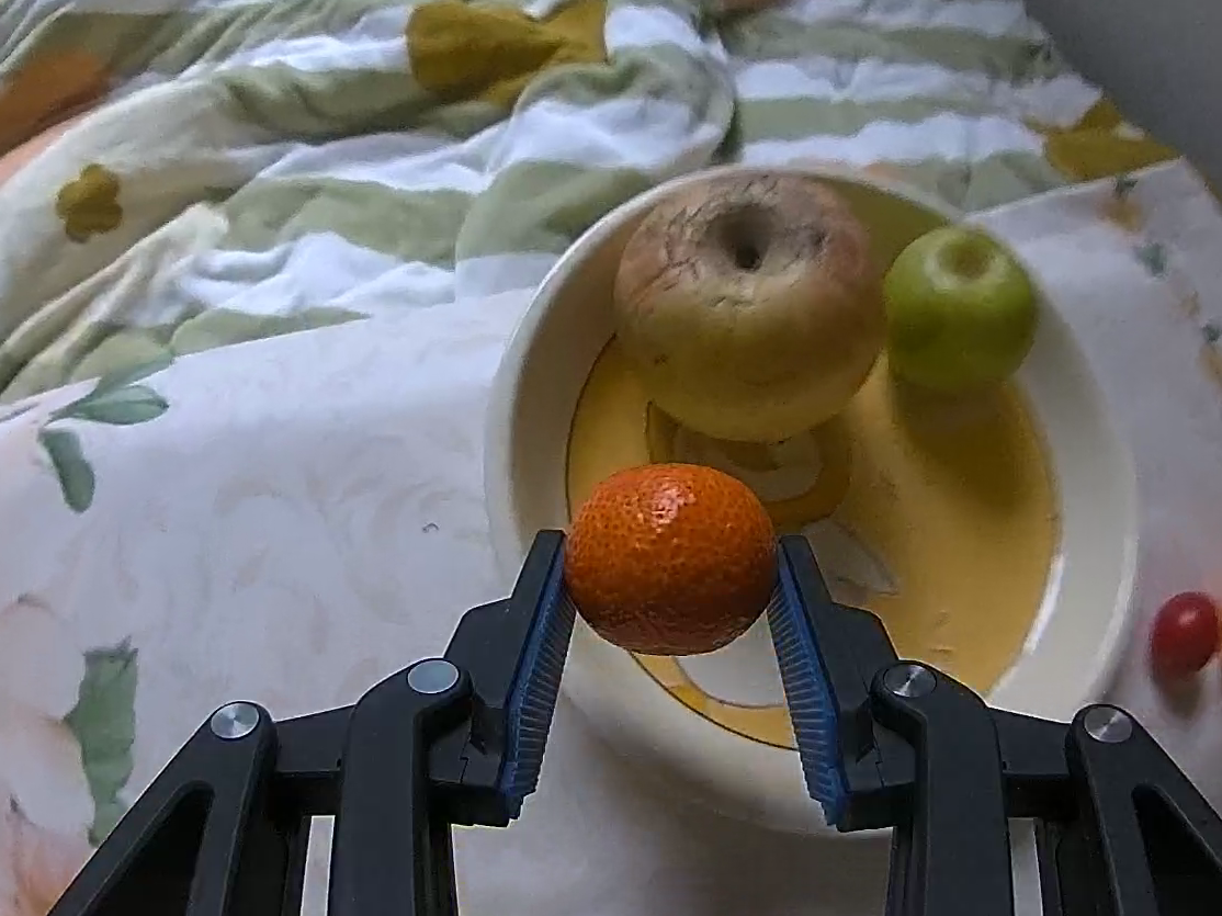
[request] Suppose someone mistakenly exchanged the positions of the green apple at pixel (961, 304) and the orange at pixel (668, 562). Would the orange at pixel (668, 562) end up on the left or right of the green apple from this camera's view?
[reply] Right
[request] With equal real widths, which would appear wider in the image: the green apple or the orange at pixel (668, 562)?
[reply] The orange
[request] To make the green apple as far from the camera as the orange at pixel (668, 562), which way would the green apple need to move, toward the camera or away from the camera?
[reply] Toward the camera
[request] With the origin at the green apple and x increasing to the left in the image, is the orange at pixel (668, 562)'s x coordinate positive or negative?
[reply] Positive
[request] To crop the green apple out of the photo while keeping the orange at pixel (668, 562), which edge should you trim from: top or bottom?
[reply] Top
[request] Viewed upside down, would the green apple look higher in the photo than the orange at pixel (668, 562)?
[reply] No
